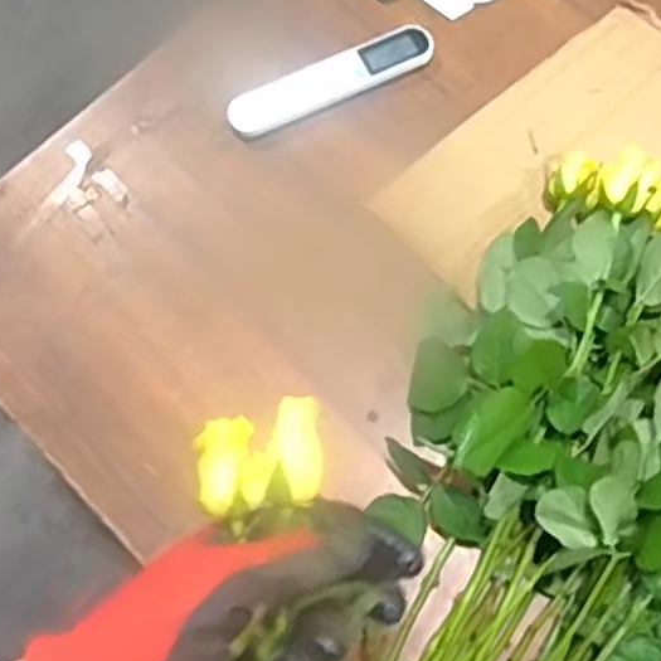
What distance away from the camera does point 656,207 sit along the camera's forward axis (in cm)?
59.3

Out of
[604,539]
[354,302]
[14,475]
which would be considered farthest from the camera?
[14,475]

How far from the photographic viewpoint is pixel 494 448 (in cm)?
52.8

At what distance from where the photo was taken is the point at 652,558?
1.583 ft

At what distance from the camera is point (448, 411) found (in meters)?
0.59

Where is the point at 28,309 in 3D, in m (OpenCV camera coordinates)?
(-0.229, -0.016, 0.664)

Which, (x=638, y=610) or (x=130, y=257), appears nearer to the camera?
(x=638, y=610)

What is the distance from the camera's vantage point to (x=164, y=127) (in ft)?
2.35

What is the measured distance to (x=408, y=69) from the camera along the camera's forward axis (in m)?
0.71

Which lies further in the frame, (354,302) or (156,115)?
(156,115)

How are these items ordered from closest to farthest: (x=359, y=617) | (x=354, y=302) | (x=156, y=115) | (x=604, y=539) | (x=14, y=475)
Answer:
(x=359, y=617) < (x=604, y=539) < (x=354, y=302) < (x=156, y=115) < (x=14, y=475)

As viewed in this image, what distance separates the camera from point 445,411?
59.3 cm

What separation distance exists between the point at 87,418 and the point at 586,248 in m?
0.38

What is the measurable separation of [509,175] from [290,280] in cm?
19.2

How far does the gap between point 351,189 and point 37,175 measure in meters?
0.26

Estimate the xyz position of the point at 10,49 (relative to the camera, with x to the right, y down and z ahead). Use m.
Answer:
(-0.623, -0.548, 1.696)

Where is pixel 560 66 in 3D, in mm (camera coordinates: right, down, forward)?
(193, -222, 704)

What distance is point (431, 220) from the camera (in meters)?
0.66

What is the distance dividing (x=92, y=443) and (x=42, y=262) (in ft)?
0.49

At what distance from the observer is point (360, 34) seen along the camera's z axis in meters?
0.72

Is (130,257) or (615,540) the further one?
(130,257)

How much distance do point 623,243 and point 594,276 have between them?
4.2 cm

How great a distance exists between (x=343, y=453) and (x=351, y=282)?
130mm
